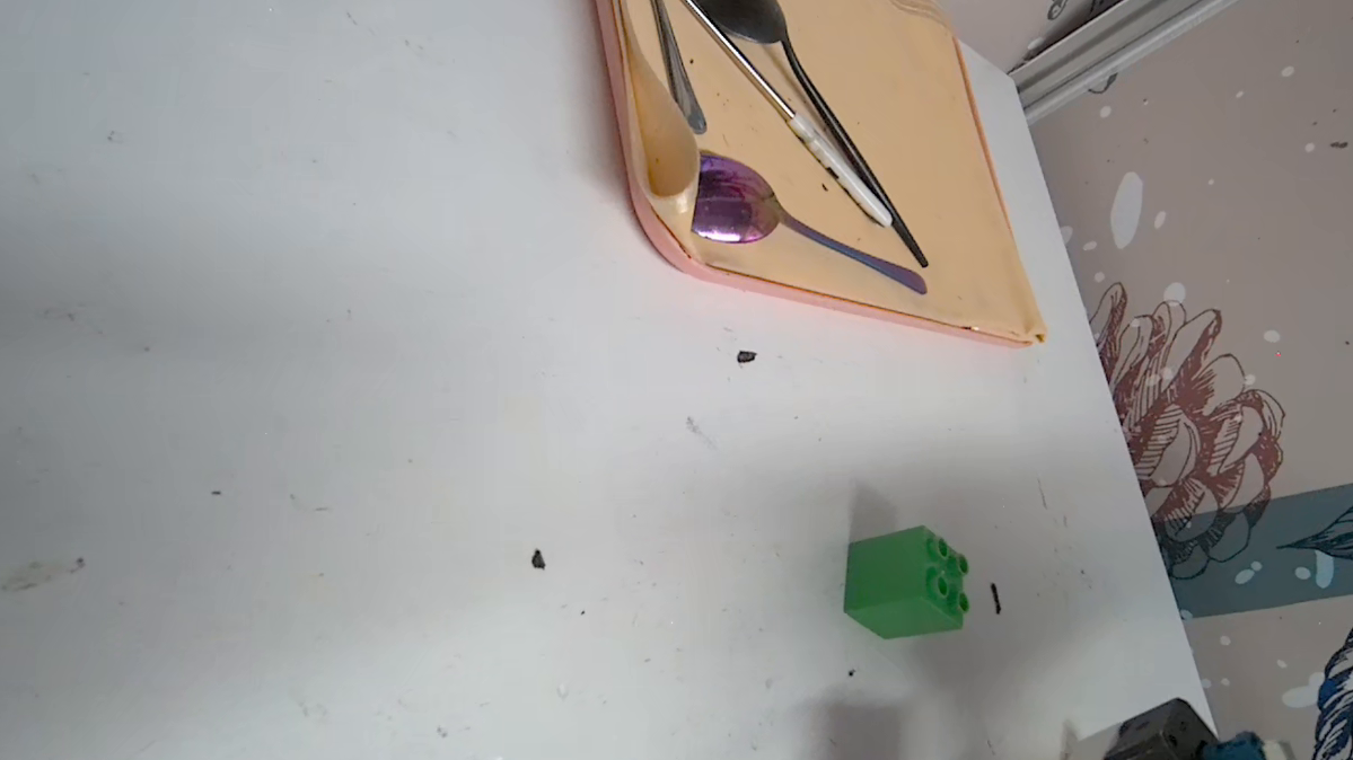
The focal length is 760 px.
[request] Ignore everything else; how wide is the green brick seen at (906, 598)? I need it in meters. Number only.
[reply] 0.05
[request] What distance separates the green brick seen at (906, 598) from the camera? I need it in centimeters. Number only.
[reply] 31
